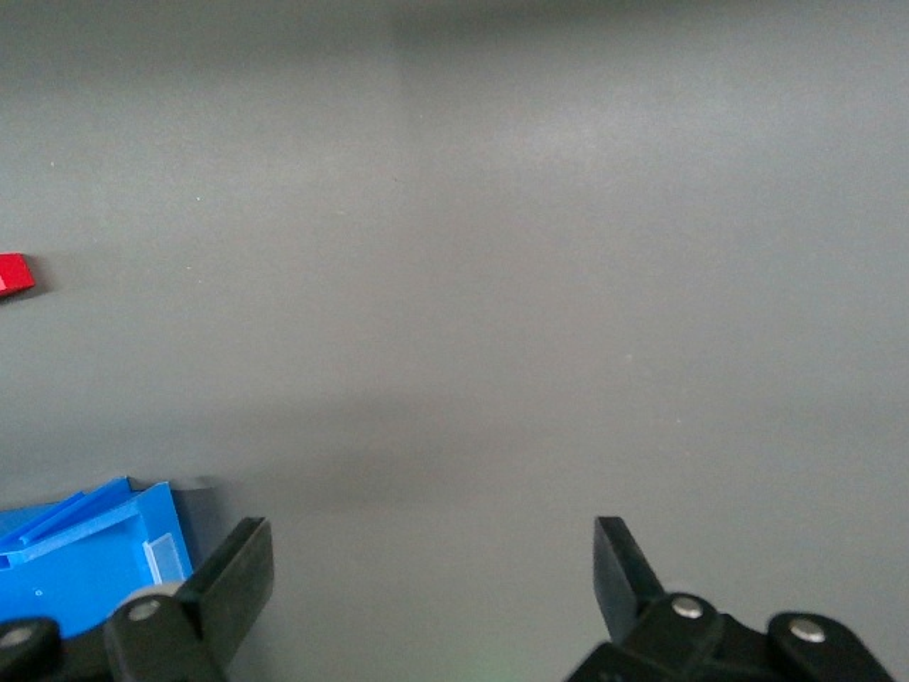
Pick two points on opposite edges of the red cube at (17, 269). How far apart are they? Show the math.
True size ≈ 4.1 cm
Edges: (17, 253), (17, 293)
Size in the image = 293 - 253 = 40 px
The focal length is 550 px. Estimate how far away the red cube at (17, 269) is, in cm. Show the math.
Depth = focal length · true size / size in the image = 550 · 4.1 / 40 = 56.4 cm
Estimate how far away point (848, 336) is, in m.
0.540
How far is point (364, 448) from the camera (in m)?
0.589
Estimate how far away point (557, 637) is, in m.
0.630
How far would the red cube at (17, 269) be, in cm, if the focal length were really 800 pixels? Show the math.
Depth = focal length · true size / size in the image = 800 · 4.1 / 40 = 82.0 cm
